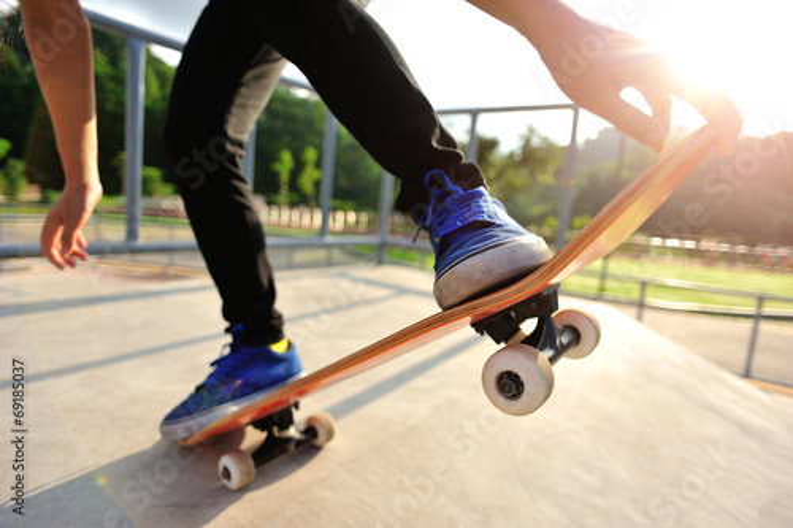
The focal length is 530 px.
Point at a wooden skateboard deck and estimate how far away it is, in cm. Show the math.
Location: (509, 297)
Edge pixels: (186, 444), (709, 149)
Apparent size = sqrt((709 - 186)^2 + (444 - 149)^2) = 600 px
Real size: about 70.1 cm
Depth = focal length * real size / apparent size = 530 * 70.1 / 600 = 61.9 cm
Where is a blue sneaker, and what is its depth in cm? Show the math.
Location: (233, 384)
Edge pixels: (160, 433), (292, 344)
Apparent size = sqrt((292 - 160)^2 + (433 - 344)^2) = 159 px
Real size: about 26.5 cm
Depth = focal length * real size / apparent size = 530 * 26.5 / 159 = 88.3 cm
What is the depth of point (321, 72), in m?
0.648
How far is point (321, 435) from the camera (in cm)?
95.2
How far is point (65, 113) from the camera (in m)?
0.886
